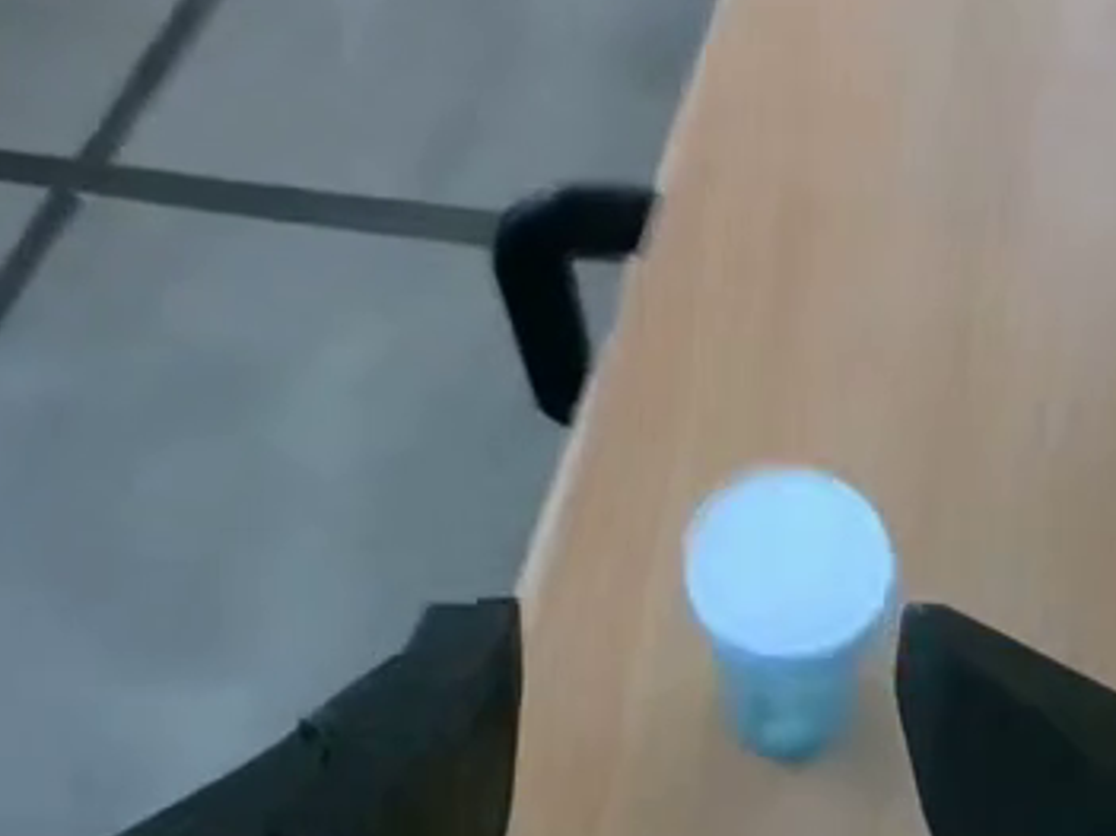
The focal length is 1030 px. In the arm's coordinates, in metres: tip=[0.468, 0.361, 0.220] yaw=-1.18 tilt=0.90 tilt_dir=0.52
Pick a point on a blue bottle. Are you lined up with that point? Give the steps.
Blue bottle: pixel (786, 608)
Going straight down, the gripper lands at: (772, 825)
Error right in the image ≈ 0.006 m
Error up in the image ≈ 0.012 m
Image right, in the arm's axes = (cos(yaw), sin(yaw)) = (cos(-1.18), sin(-1.18)) = (0.381, -0.925)
Image up, in the arm's axes = (-sin(yaw), cos(yaw)) = (0.925, 0.381)
Move = error right * image right + error up * image up = 0.006 * (0.381, -0.925) + 0.012 * (0.925, 0.381) = (0.013, -0.001) m
Target = tip + move = (0.468, 0.361) + (0.013, -0.001) = (0.481, 0.360) m
Length of the move = sqrt(0.013^2 + (-0.001)^2) = 0.013 m
Lined up (within 0.02 m)? 0.013 < 0.02, so yes
